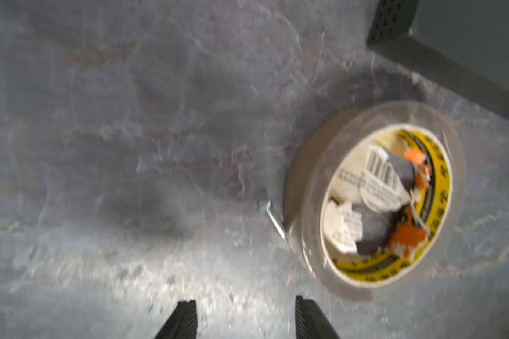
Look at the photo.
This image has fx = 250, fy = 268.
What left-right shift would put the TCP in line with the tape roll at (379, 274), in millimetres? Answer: Best guess: 77 mm to the right.
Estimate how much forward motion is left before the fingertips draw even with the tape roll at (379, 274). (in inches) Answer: 1.5 in forward.
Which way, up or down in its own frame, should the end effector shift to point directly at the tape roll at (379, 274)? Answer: Move down.
